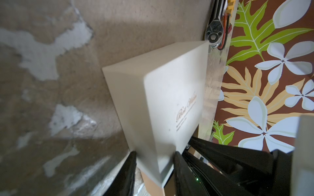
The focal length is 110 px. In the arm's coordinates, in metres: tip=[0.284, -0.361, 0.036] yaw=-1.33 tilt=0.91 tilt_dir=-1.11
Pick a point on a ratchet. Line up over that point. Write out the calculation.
Ratchet: pixel (214, 32)
Spot straight below the gripper: (155, 158)
Gap right in the image ≈ 0.156 m
Gap up in the image ≈ 0.116 m
Image right, in the arm's axes = (cos(yaw), sin(yaw)) = (cos(-1.33), sin(-1.33)) = (0.238, -0.971)
Image up, in the arm's axes = (-sin(yaw), cos(yaw)) = (0.971, 0.238)
Move = gap right · image right + gap up · image up = 0.156 · (0.238, -0.971) + 0.116 · (0.971, 0.238) = (0.150, -0.124) m
Target = tip + move = (0.284, -0.361) + (0.150, -0.124) = (0.434, -0.485) m
Length of the move = √(0.150² + (-0.124)²) = 0.195 m
Lined up before the move (within 0.02 m)? 0.195 ≥ 0.02, so no
